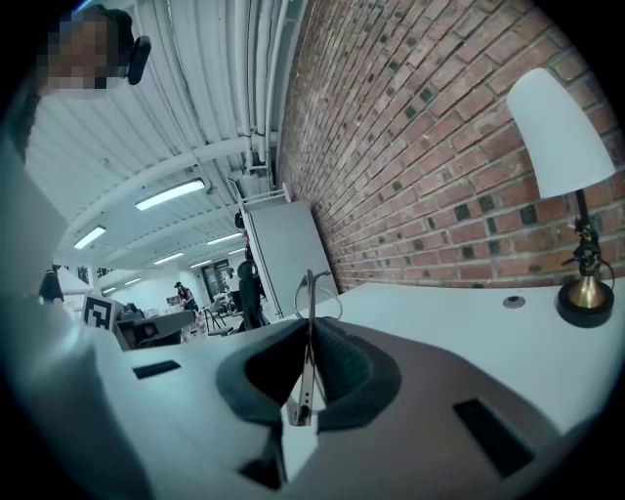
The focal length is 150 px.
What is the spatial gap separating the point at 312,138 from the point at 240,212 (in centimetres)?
112.5

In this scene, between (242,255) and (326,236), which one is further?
(242,255)

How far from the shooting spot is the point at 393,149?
436 mm

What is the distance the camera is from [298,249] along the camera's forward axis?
44.63 inches

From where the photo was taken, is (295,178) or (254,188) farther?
(254,188)

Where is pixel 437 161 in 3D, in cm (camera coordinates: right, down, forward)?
(36.7, -25.6, 31.3)

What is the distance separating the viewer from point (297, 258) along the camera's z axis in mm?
1122

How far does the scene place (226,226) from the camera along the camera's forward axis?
3493 millimetres

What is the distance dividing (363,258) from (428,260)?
0.399 meters

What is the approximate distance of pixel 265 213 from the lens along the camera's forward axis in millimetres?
1110

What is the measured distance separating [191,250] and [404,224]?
450.1cm

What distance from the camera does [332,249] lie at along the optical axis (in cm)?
120.2

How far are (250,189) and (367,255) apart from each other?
246.7 centimetres

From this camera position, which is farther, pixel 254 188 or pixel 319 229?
pixel 254 188

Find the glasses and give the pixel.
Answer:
(312,305)

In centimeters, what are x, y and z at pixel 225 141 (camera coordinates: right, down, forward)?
(-116.6, -145.0, 153.8)

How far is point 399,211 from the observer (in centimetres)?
51.2

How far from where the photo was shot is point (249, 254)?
5.122 ft
